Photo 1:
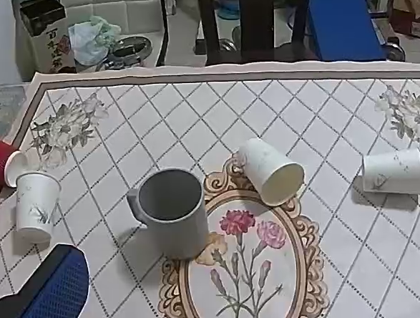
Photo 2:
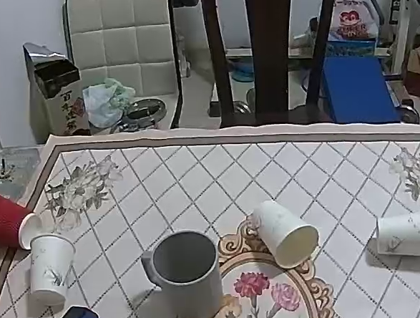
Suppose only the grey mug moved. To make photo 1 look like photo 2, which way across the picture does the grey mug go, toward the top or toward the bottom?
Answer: Toward the bottom.
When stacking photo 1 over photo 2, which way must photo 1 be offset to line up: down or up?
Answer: Down.
